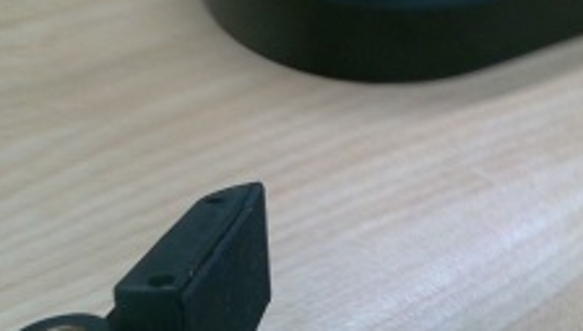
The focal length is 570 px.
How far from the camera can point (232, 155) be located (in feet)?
0.578

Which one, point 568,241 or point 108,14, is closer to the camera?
point 568,241

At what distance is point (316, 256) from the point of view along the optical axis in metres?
0.150

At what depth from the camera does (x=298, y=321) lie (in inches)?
5.43

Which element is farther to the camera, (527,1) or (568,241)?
(527,1)

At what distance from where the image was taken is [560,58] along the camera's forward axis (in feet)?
0.659

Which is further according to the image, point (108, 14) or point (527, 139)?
point (108, 14)

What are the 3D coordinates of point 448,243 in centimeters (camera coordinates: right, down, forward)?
(4.3, 2.1, 15.0)

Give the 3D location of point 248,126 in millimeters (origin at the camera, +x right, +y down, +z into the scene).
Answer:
(-13, -12, 184)

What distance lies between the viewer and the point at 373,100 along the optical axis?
189 mm

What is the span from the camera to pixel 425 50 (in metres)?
0.184

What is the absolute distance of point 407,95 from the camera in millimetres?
191

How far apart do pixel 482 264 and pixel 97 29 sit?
0.159 m

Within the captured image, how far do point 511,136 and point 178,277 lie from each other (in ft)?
0.447

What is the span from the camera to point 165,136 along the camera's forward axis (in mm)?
182

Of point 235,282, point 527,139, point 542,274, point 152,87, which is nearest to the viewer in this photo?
point 235,282

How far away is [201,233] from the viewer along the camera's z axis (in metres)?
0.084

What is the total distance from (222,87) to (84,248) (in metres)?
0.069

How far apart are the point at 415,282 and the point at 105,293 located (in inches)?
3.03

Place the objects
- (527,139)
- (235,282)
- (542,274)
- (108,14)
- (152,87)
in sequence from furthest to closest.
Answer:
(108,14)
(152,87)
(527,139)
(542,274)
(235,282)

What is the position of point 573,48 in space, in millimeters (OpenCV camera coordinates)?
(109, -46, 205)

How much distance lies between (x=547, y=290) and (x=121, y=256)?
0.111 meters

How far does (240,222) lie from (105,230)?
0.272 ft
